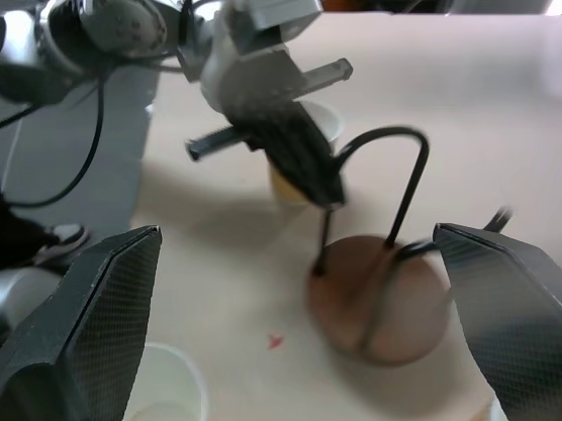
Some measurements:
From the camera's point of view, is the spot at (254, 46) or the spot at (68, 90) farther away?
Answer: The spot at (68, 90).
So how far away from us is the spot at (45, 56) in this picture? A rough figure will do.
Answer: ~319 mm.
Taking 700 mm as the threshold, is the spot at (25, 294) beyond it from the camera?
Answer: No.
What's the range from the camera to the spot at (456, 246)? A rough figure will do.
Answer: ~96 mm.
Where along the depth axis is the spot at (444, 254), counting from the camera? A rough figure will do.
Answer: ~101 mm.
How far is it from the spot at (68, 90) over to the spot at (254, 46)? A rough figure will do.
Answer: ~233 mm.
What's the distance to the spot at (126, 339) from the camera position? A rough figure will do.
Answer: ~76 mm.
